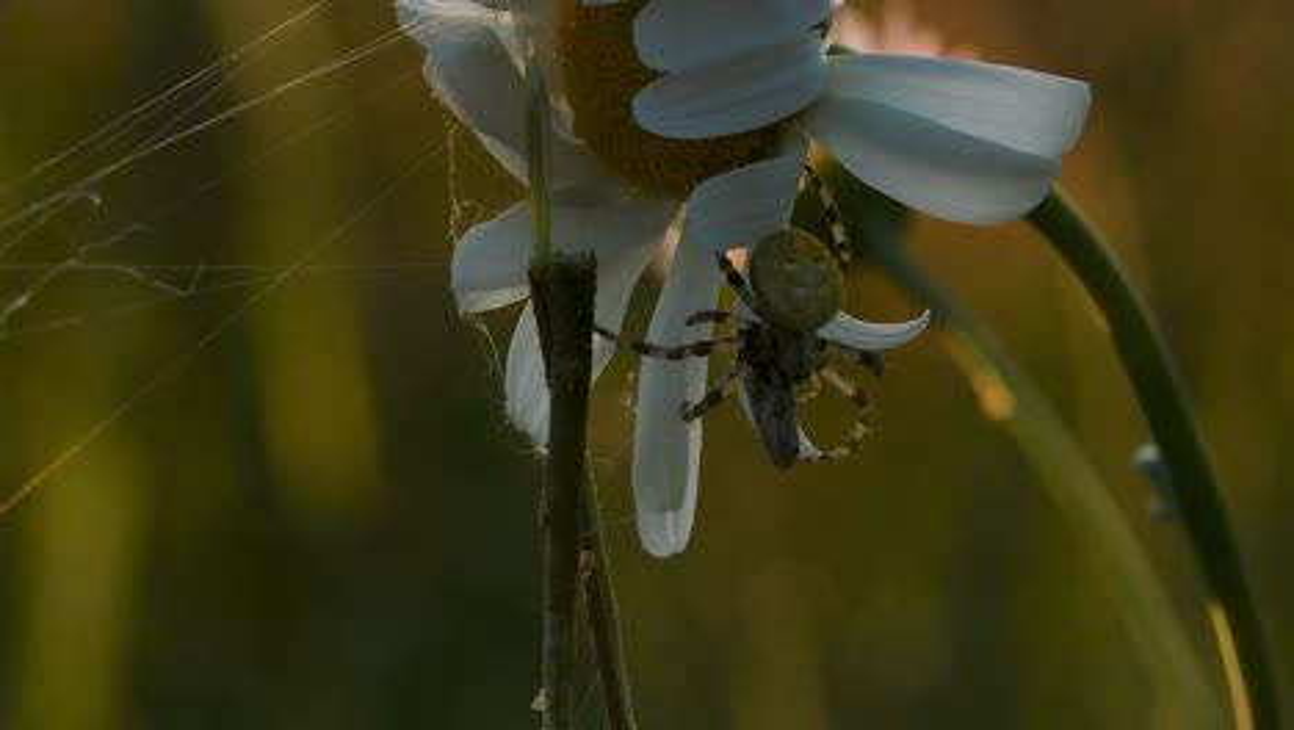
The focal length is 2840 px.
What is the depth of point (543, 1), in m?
0.144
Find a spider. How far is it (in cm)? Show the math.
Position in the image: (781, 338)
Edge pixels: (772, 463), (805, 167)
Size in the image = √((805 − 772)² + (463 − 167)²) = 298 px
Real size ≈ 1.5 cm
Distance from the camera = focal length × real size ÷ size in the image = 2840 × 1.5 ÷ 298 = 14.3 cm
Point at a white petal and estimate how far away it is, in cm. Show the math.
Position in the image: (664, 402)
Edge pixels: (659, 557), (689, 236)
Size in the image = √((689 − 659)² + (557 − 236)²) = 322 px
Real size ≈ 1.8 cm
Distance from the camera = focal length × real size ÷ size in the image = 2840 × 1.8 ÷ 322 = 15.9 cm
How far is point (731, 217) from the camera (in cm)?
13.6
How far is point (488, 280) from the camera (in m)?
0.155
